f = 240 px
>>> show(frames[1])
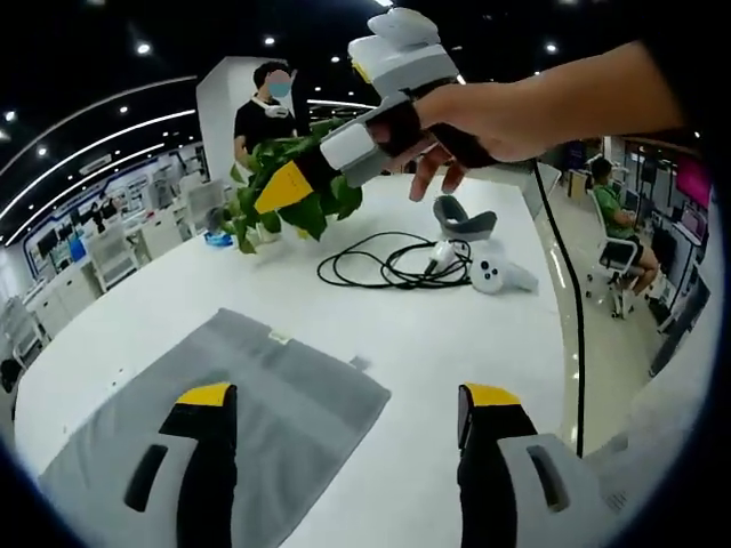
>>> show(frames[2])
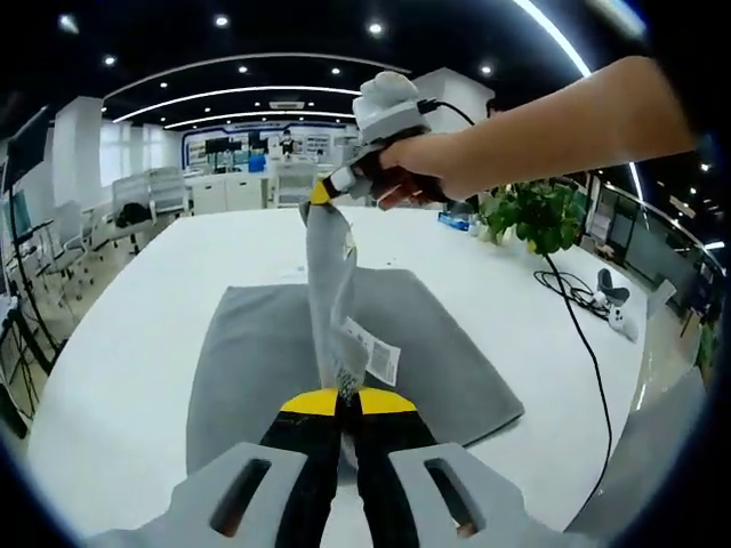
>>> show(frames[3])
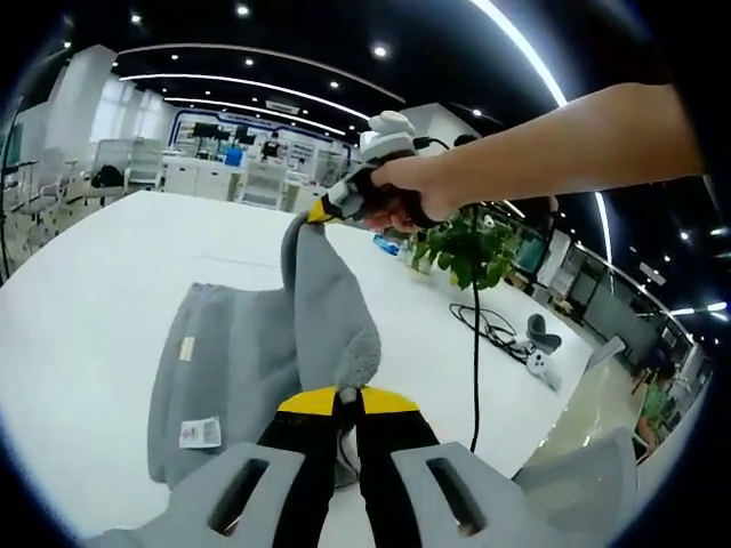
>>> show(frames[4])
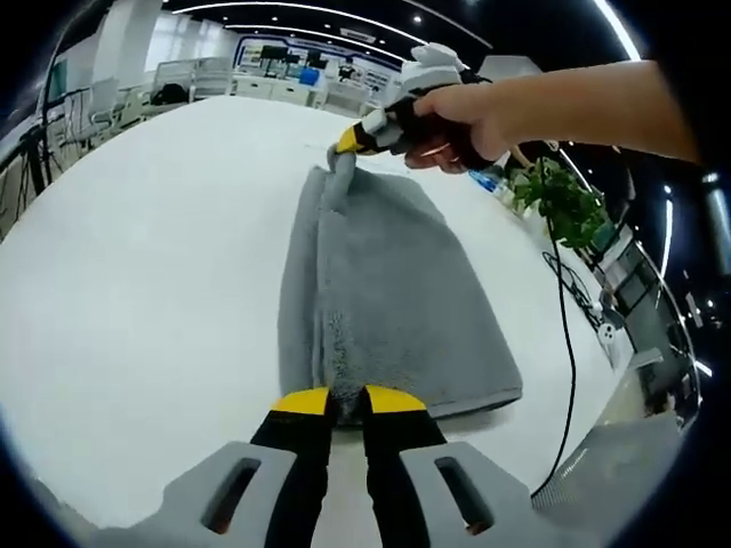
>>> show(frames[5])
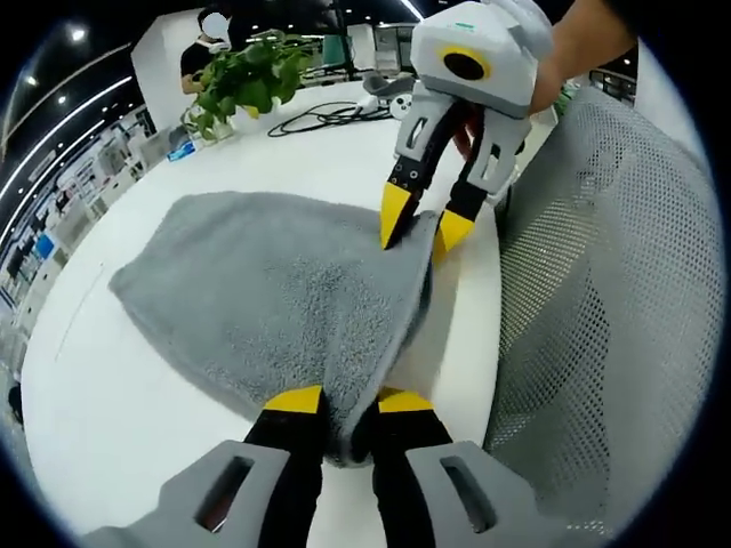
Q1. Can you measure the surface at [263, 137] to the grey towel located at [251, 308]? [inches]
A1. Just about 20.4 in.

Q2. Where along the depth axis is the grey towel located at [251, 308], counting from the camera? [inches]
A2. 6.3 in from the camera.

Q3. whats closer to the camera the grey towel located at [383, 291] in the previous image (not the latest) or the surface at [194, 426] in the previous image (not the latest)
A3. The surface at [194, 426] in the previous image (not the latest) is closer.

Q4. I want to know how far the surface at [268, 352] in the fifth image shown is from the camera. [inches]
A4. Around 5.5 in.

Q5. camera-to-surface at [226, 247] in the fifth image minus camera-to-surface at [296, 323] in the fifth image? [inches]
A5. 2.2 in farther.

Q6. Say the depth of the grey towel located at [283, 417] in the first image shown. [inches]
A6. It's 8.9 in away.

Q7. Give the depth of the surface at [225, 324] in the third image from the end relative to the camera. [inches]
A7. Somewhere near 12.4 in.

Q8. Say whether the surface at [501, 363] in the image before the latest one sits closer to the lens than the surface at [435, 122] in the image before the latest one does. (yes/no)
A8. yes

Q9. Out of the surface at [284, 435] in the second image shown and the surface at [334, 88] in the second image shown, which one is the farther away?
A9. My answer is the surface at [334, 88] in the second image shown.

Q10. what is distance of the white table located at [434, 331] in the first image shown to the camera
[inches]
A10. The depth is 12.6 in.

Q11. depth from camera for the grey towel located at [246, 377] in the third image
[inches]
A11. Roughly 9.9 in.

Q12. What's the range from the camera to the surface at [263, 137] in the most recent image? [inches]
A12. About 19.2 in from the camera.

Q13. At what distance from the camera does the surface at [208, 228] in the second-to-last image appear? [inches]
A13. It's 7.2 in away.

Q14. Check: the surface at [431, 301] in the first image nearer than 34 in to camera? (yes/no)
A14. yes

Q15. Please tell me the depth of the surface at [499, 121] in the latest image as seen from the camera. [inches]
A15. It's roughly 4.7 in from the lens.

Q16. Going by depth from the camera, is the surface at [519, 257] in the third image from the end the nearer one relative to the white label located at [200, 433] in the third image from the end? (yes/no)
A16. no

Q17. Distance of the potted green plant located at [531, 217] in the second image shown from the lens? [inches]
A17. Maybe 23.7 in.

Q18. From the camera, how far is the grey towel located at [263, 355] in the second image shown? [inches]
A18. About 10.9 in from the camera.

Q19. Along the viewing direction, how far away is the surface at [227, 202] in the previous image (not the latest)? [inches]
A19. Around 8.5 in.

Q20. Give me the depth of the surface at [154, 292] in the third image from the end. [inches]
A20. Roughly 11.5 in.

